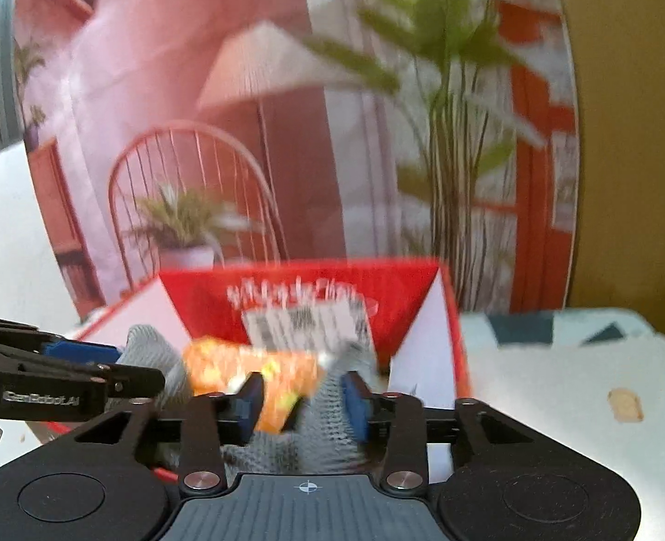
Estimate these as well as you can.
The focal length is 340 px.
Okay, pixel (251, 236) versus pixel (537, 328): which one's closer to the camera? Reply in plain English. I'd say pixel (537, 328).
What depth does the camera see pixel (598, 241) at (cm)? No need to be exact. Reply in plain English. Its depth is about 43 centimeters.
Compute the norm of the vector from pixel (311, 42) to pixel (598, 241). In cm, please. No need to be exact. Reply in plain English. Best guess: 54 centimeters.
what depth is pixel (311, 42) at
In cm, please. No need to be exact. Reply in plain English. Maybe 44 centimeters.
